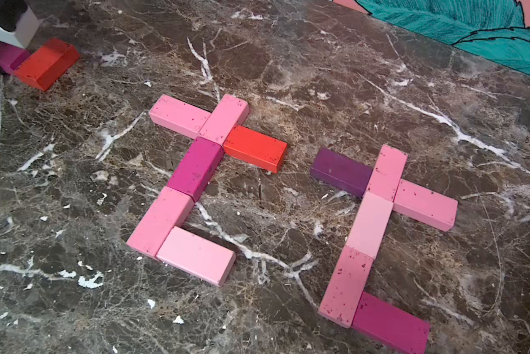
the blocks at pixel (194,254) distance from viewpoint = 10 in
